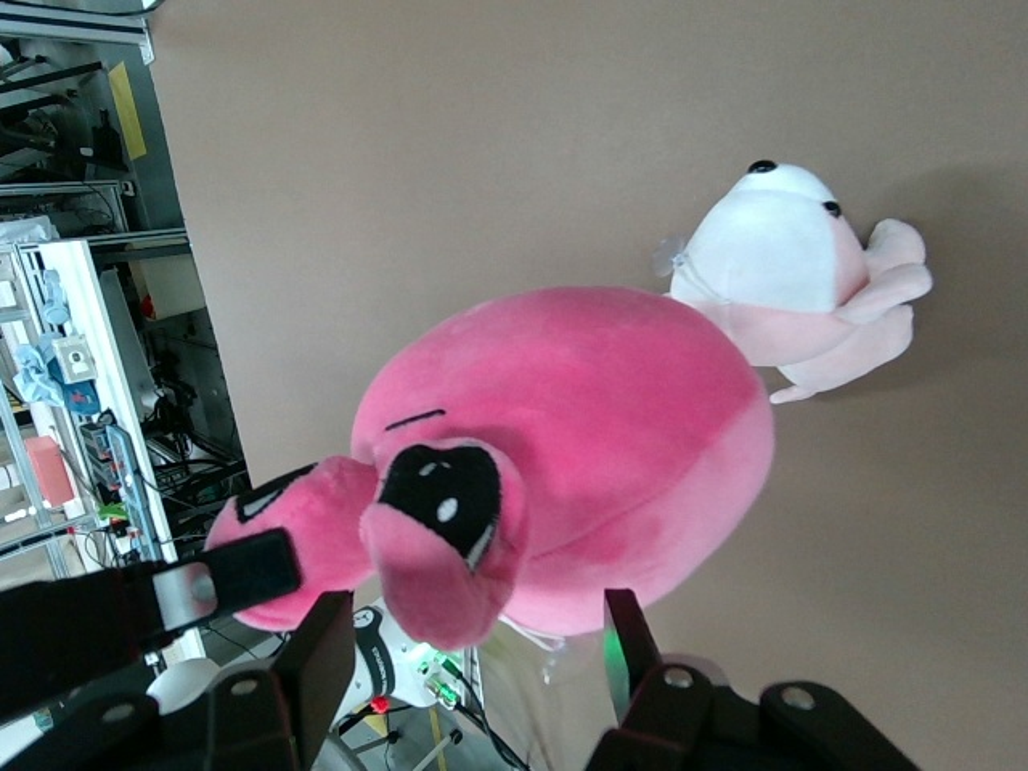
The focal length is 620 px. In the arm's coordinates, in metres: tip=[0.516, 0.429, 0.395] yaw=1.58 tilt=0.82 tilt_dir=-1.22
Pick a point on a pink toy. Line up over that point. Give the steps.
Pink toy: pixel (566, 445)
Where the gripper would land: (642, 503)
Gap right in the image ≈ -0.021 m
Gap up in the image ≈ 0.021 m
Image right, in the arm's axes = (cos(yaw), sin(yaw)) = (cos(1.58), sin(1.58)) = (-0.009, 1.000)
Image up, in the arm's axes = (-sin(yaw), cos(yaw)) = (-1.000, -0.009)
Move = gap right · image right + gap up · image up = -0.021 · (-0.009, 1.000) + 0.021 · (-1.000, -0.009) = (-0.021, -0.021) m
Goal = tip + move = (0.516, 0.429) + (-0.021, -0.021) = (0.495, 0.408) m
Length of the move = √((-0.021)² + (-0.021)²) = 0.030 m
Lined up before moving (within 0.02 m)? 0.030 ≥ 0.02, so no
